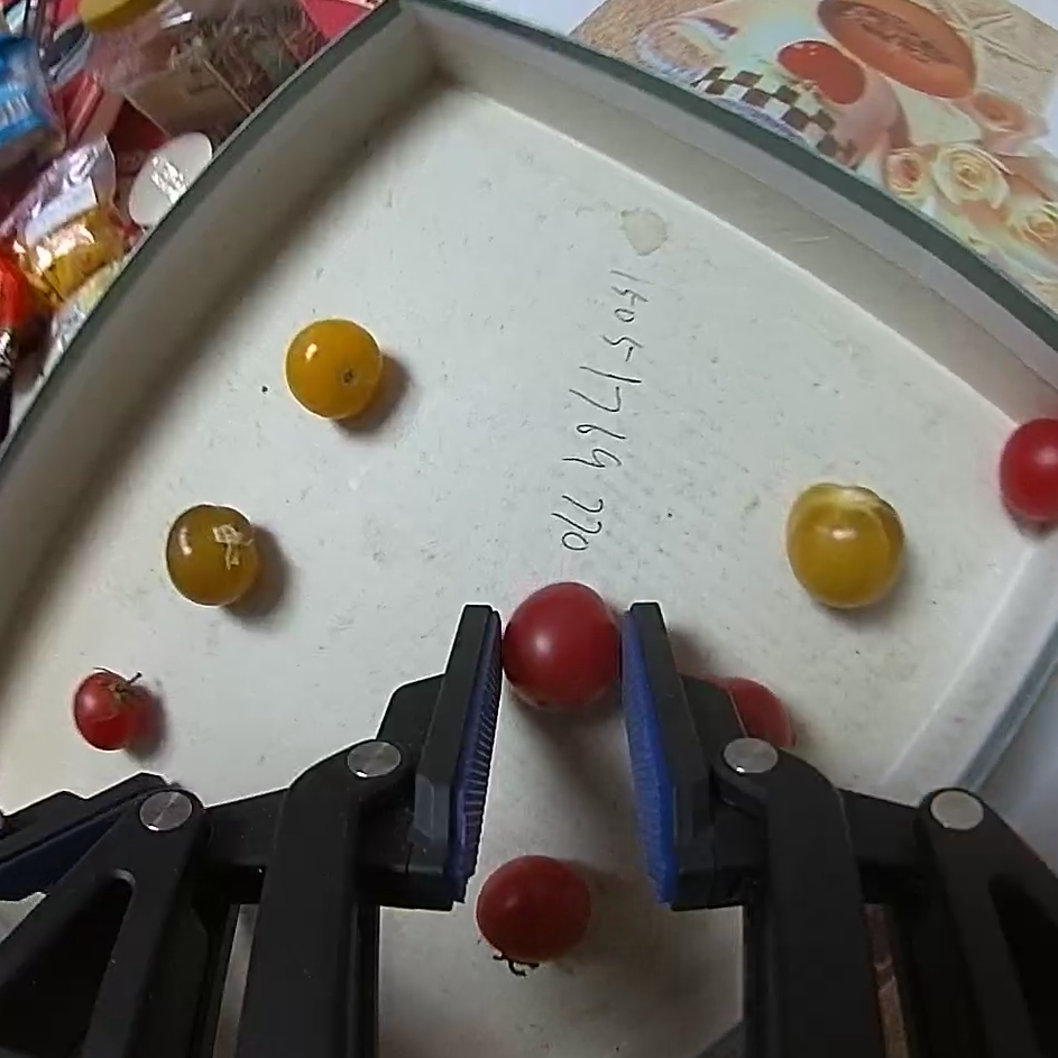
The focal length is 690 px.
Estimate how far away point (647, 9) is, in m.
0.181
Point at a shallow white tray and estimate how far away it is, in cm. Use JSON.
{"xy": [751, 180], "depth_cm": 13.7}
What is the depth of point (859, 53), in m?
0.164
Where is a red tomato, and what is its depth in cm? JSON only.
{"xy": [562, 646], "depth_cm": 11.4}
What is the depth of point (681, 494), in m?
0.139
